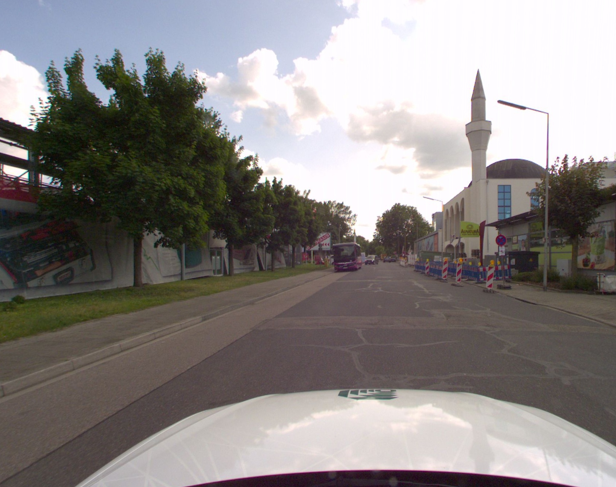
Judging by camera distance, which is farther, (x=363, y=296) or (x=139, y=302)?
(x=363, y=296)

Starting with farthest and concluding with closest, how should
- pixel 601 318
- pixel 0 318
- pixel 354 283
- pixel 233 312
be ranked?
pixel 354 283 → pixel 233 312 → pixel 0 318 → pixel 601 318

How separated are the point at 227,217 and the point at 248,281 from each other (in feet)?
19.4

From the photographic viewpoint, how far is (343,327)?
7.63 meters

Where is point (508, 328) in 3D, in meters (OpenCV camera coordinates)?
(4.36, 1.81, 7.03)

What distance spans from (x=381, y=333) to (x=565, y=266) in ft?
68.2

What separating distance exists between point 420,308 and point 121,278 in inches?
555

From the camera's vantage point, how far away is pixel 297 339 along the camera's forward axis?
6.85 metres

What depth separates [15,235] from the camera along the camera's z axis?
1346 cm

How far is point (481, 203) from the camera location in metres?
44.4

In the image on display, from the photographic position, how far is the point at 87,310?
10252 millimetres

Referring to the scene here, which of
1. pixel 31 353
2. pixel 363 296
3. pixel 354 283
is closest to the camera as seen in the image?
pixel 31 353

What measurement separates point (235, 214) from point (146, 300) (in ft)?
37.0

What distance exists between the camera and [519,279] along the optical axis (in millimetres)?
19706

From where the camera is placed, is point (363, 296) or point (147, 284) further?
point (147, 284)

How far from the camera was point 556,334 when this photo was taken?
20.9 ft

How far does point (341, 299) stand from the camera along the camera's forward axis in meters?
12.6

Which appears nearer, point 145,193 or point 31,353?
point 31,353

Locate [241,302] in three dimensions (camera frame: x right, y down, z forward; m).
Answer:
(-2.19, 2.05, 12.79)

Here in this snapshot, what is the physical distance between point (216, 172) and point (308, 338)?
10448 millimetres

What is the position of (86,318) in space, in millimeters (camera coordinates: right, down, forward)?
(-5202, 1808, 9445)

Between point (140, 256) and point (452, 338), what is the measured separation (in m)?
13.8

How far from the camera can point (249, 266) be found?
33.3 meters
